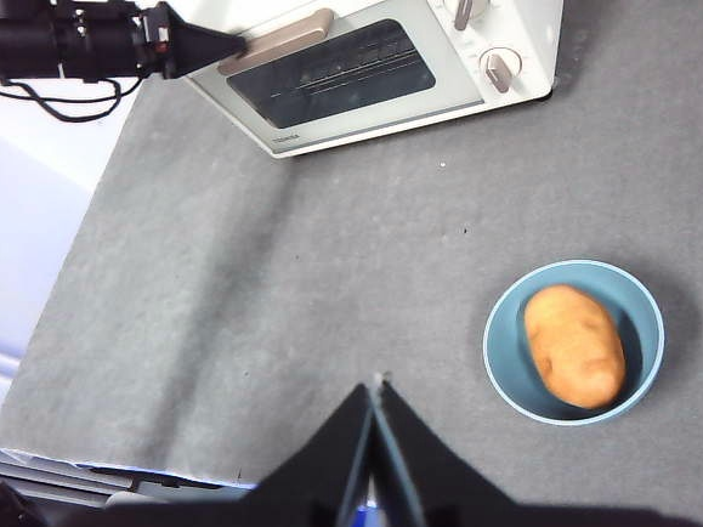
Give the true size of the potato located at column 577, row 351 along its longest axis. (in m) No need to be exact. 0.09 m.
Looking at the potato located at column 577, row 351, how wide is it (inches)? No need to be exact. 2 in.
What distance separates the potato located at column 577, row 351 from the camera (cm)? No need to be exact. 36 cm.
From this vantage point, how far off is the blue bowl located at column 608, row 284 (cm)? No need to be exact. 39 cm.
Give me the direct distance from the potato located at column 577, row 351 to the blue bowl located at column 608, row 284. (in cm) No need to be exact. 6 cm.
